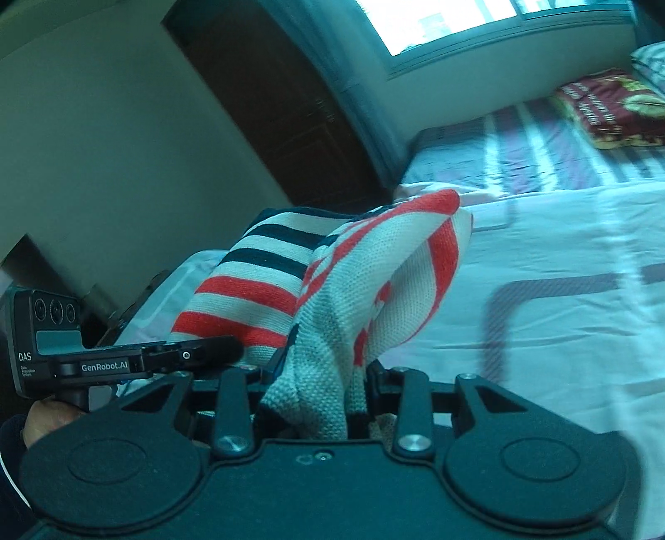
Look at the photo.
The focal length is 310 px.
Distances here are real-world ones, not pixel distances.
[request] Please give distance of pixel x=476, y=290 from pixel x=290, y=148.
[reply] I'd say 2.15 m.
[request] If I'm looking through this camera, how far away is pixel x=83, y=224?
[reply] Looks like 1.41 m.
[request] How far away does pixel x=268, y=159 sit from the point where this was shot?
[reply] It's about 2.32 m away.
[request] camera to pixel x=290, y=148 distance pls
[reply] It's about 2.15 m away.
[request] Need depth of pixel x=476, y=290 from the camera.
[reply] About 0.30 m.
